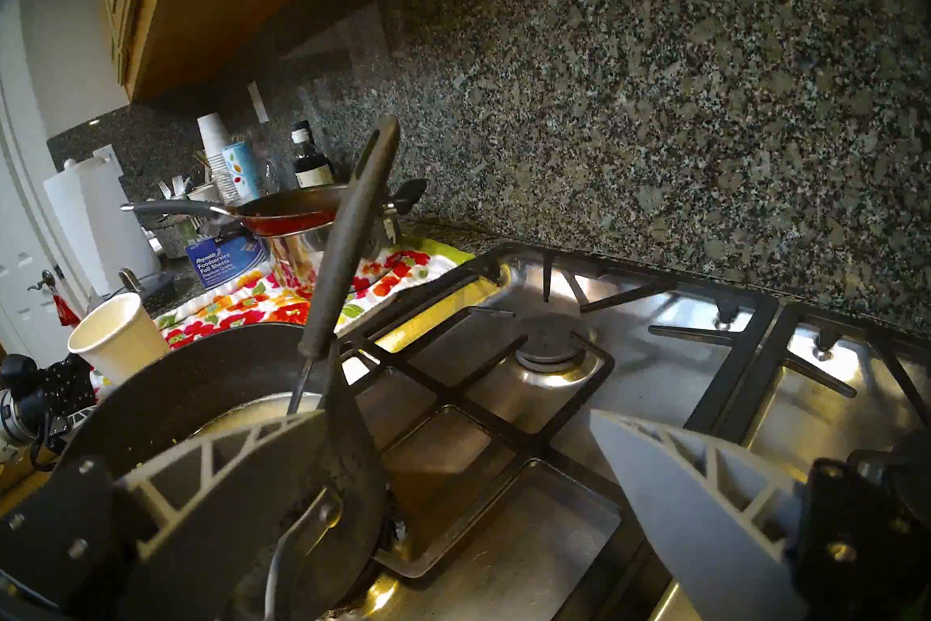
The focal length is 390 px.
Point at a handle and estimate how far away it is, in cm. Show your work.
Location: (352, 227)
Opposite edges: (304, 356), (392, 116)
Size in the image = √((392 - 304)² + (356 - 116)²) = 256 px
Real size ≈ 12.3 cm
Depth = focal length × real size / size in the image = 390 × 12.3 / 256 = 18.7 cm
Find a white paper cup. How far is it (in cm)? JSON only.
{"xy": [116, 338], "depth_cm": 33.2}
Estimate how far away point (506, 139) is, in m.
0.499
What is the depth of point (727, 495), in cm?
7.0
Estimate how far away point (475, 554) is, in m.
0.204
